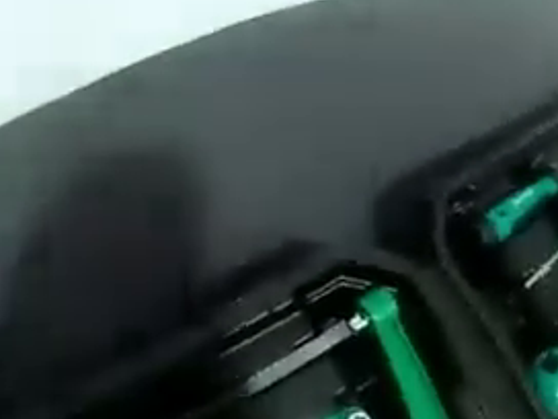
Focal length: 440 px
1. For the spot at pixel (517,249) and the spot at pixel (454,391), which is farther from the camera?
the spot at pixel (517,249)
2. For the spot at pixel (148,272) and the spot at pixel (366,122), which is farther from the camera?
the spot at pixel (366,122)
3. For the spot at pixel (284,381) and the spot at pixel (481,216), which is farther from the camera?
the spot at pixel (481,216)
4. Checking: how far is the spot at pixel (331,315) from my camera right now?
about 14.2 centimeters
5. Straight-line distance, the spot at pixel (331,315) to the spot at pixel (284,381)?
about 2.7 centimeters
